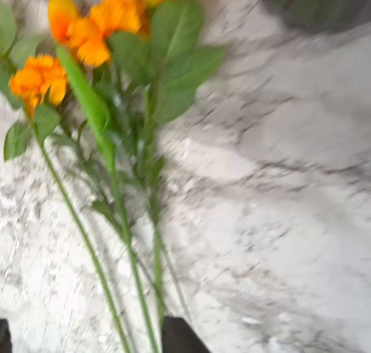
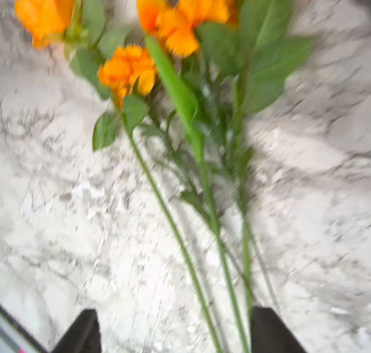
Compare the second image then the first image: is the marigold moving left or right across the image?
Left.
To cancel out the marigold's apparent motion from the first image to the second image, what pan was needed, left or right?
Right.
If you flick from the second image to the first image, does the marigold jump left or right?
Left.
